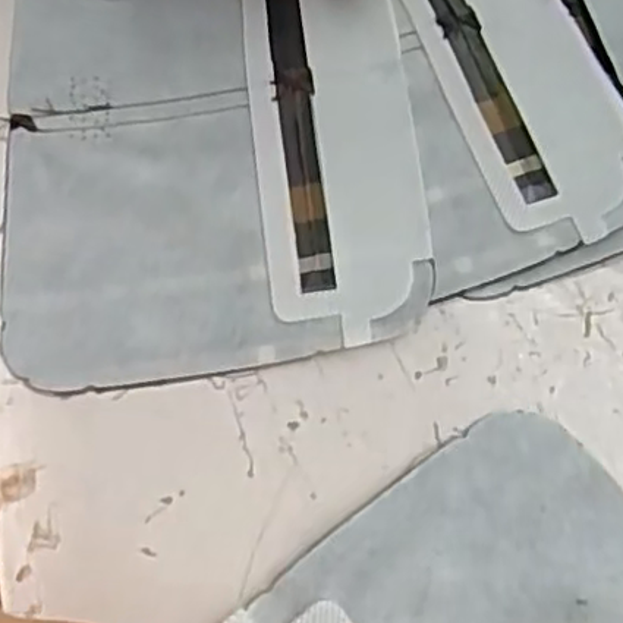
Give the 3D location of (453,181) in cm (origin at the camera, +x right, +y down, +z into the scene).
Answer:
(4.6, -4.2, 28.3)

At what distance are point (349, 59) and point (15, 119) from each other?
11.3cm

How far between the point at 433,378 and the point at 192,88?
0.423ft

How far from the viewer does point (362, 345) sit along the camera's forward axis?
0.27m

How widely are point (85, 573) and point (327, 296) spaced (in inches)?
3.86

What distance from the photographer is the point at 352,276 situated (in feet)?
0.90

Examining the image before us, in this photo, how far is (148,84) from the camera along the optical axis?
307 mm

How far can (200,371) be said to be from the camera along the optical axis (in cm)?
27.2

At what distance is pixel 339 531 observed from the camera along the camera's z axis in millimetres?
251

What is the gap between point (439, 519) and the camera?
0.25 meters

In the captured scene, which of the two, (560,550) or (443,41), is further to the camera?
(443,41)

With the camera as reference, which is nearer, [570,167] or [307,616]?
[307,616]

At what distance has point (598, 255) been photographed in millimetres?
272

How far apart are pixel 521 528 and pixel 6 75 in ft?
0.73

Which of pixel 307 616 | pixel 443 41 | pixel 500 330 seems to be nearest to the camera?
pixel 307 616

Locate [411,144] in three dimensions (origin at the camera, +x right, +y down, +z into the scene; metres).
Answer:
(0.033, -0.055, 0.287)

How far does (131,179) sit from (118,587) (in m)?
0.12

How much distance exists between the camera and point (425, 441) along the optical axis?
260mm

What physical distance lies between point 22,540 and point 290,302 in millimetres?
95

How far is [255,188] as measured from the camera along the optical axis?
0.29 metres

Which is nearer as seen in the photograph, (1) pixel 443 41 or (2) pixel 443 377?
(2) pixel 443 377

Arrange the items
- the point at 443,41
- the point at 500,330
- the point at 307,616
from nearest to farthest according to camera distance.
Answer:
1. the point at 307,616
2. the point at 500,330
3. the point at 443,41

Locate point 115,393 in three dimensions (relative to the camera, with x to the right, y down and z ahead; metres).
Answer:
(-0.056, 0.023, 0.271)
